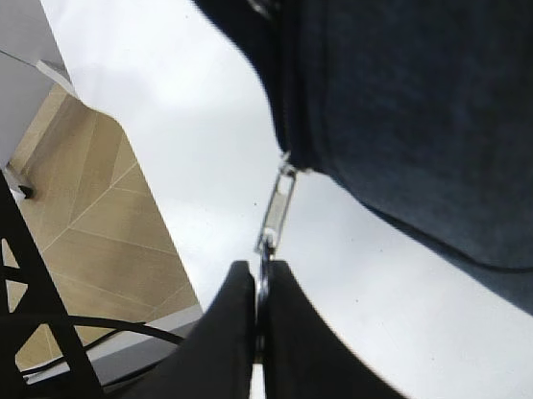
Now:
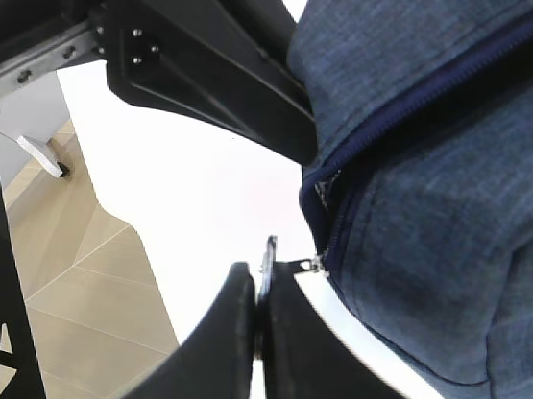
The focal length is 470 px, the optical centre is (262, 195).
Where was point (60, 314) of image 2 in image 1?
[106, 234]
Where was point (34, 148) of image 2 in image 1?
[56, 73]
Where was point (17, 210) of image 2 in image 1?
[49, 140]
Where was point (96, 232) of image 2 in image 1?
[128, 152]
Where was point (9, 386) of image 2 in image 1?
[22, 301]
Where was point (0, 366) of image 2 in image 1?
[8, 282]
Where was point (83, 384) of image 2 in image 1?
[135, 296]
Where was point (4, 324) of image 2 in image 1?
[3, 239]
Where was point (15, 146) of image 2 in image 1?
[33, 70]
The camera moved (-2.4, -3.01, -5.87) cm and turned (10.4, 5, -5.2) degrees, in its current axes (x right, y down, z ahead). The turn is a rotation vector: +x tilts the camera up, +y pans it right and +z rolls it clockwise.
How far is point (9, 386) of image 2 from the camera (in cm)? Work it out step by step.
Same point in image 1: (22, 301)
Lens distortion: small
Corrected for the turn = (22, 301) rotated by (-10.4, -5, 5.2) degrees = (-62, 377)
Disparity in x = -62 - 9 = -71 px
Pixels from centre = -62 - 262 = -324 px
Depth = (focal length * move right - pixels from centre * move ahead) / disparity = (470 * (-2.4) - (-324) * (-5.87)) / (-71) = (-1128 - 1901.88) / (-71) = -3029.88 / (-71) = 42.7 cm
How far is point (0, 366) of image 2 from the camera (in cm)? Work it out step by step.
Same point in image 1: (8, 282)
Lens distortion: small
Corrected for the turn = (8, 282) rotated by (-10.4, -5, 5.2) degrees = (-74, 353)
Disparity in x = -74 - 0 = -74 px
Pixels from centre = -74 - 262 = -336 px
Depth = (focal length * move right - pixels from centre * move ahead) / disparity = (470 * (-2.4) - (-336) * (-5.87)) / (-74) = (-1128 - 1972.32) / (-74) = -3100.32 / (-74) = 41.9 cm
